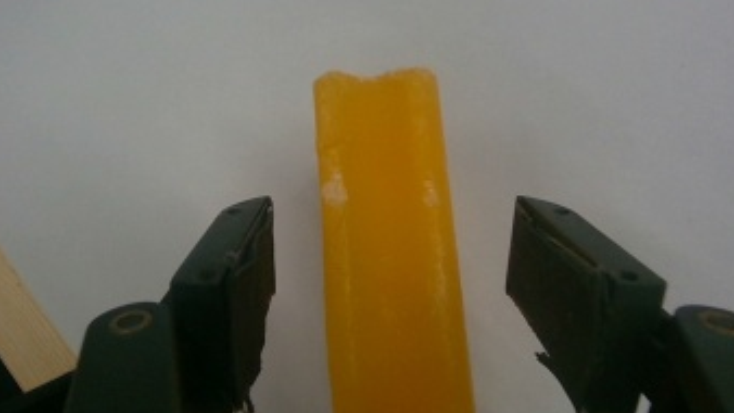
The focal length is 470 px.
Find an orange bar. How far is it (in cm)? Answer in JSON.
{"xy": [394, 296], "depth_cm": 10.4}
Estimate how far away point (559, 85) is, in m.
0.173
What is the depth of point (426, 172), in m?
0.108
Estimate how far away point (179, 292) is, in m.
0.069
